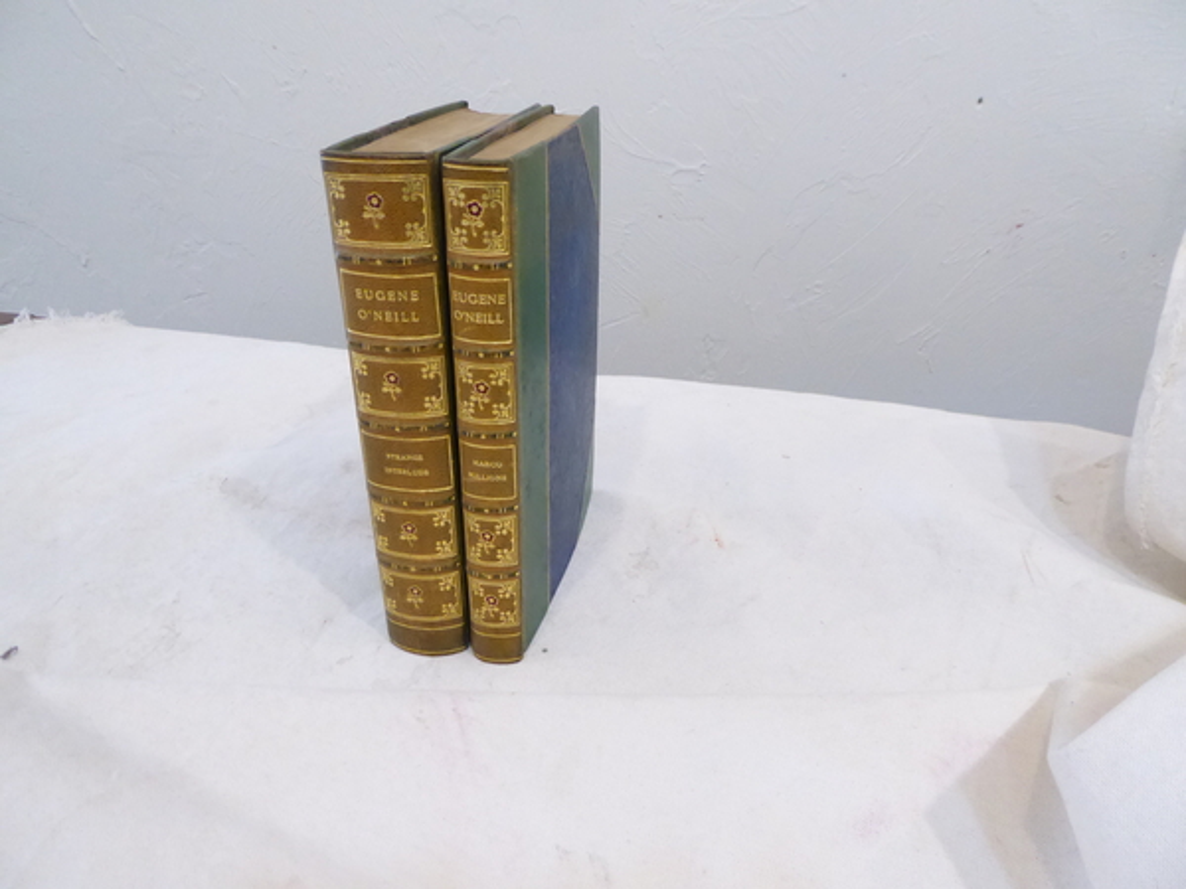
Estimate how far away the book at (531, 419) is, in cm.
38.2
